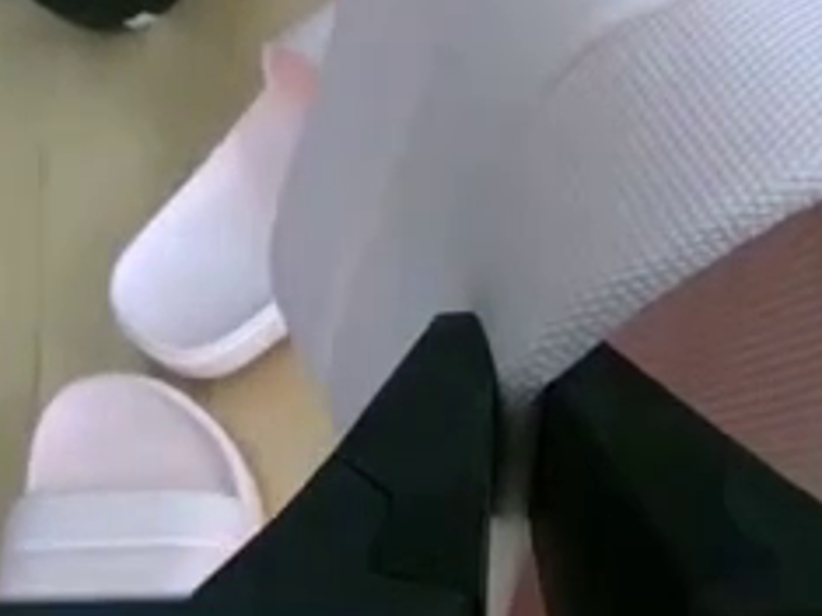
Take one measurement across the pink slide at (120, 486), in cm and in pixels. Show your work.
Real size ≈ 9.3 cm
Edges: (26, 486), (253, 486)
Size in pixels = 253 − 26 = 227 px
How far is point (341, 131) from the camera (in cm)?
15.1
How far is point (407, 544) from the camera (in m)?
0.064
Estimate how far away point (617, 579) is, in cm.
7.1
